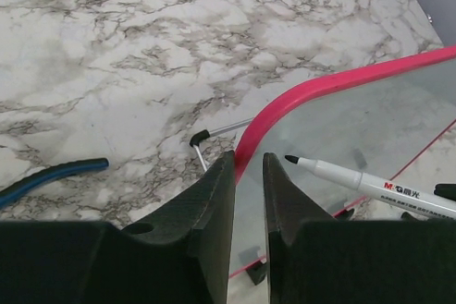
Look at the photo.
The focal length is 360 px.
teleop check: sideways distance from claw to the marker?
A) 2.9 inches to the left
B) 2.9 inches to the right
B)
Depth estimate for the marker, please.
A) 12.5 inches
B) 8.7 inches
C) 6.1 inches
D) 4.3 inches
C)
